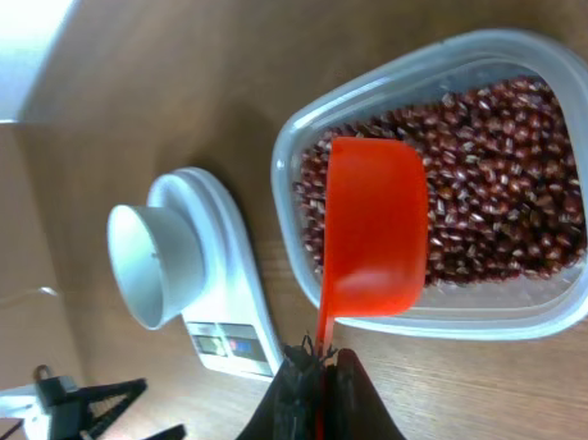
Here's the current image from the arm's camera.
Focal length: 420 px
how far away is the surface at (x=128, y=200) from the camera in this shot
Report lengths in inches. 24.4
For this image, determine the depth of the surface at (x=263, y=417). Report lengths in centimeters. 6.3
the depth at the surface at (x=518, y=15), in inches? 7.6
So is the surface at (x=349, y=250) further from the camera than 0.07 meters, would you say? Yep.
